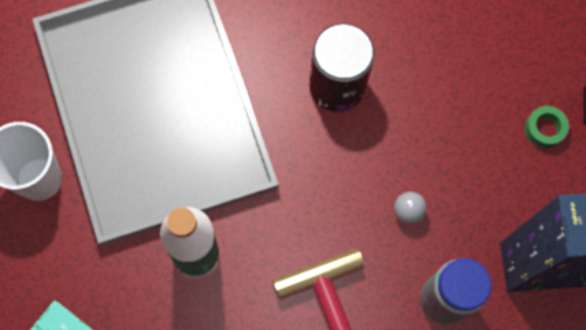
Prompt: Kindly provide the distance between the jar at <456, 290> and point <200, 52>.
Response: 46.2 cm

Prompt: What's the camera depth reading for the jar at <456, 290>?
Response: 93.6 cm

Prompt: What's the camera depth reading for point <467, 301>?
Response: 93.2 cm

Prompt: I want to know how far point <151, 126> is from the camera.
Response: 110.8 cm

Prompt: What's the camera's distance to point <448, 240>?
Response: 107.6 cm

